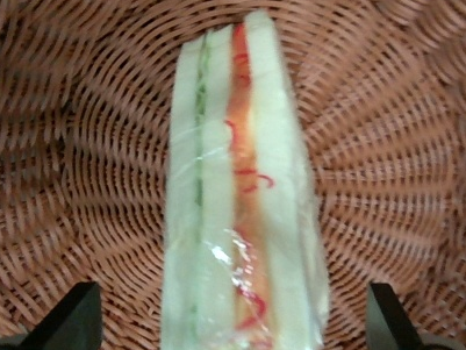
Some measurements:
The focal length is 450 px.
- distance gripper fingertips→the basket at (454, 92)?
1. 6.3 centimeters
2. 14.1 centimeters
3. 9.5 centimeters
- 2. 14.1 centimeters
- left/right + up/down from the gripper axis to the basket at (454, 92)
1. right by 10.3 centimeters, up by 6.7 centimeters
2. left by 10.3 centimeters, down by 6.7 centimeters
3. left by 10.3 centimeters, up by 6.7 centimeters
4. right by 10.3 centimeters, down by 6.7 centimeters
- 1. right by 10.3 centimeters, up by 6.7 centimeters
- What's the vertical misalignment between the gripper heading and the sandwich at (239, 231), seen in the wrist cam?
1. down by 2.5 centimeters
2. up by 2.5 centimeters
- 2. up by 2.5 centimeters
